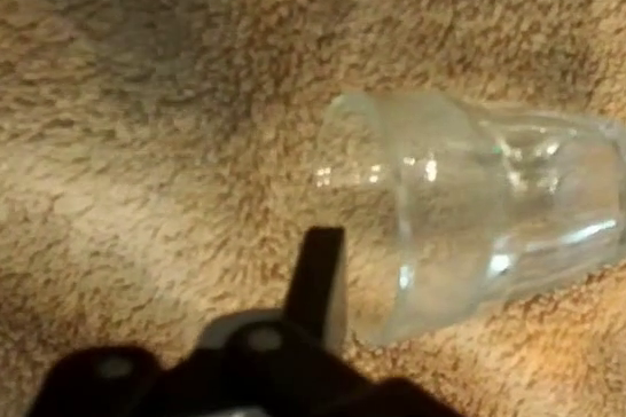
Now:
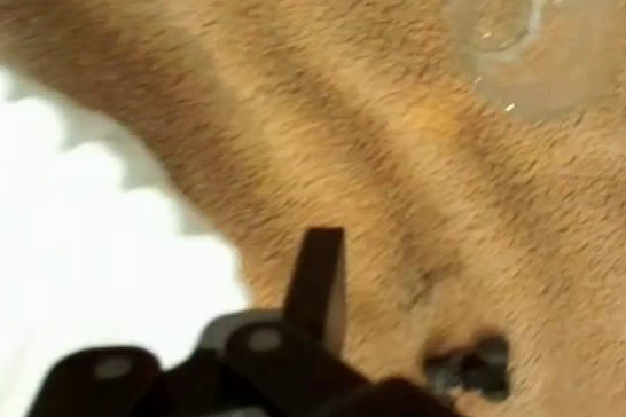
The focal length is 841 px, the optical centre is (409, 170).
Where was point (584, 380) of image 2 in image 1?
out of view
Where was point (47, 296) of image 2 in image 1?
out of view
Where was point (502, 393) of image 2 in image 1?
out of view
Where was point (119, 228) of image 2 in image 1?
out of view
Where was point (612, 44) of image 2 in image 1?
out of view
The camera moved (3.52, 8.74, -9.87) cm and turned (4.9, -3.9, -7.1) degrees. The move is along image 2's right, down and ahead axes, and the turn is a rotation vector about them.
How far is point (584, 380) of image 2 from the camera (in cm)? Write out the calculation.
Match in image 1: out of view, so can't triangulate
Depth by eye ≈ 35.9 cm
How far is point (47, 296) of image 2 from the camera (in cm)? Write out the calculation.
Match in image 1: out of view, so can't triangulate
Depth by eye ≈ 24.3 cm
